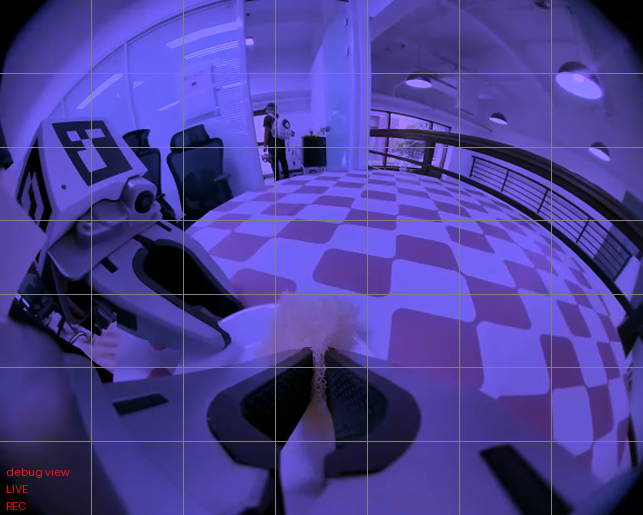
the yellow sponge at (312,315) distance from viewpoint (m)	0.127
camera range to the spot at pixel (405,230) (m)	0.250
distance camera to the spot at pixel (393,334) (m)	0.124
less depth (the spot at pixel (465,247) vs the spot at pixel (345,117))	spot at pixel (465,247)
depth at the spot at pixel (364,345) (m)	0.119
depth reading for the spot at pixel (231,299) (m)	0.129
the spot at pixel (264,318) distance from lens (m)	0.132
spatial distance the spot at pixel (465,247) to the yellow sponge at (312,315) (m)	0.255
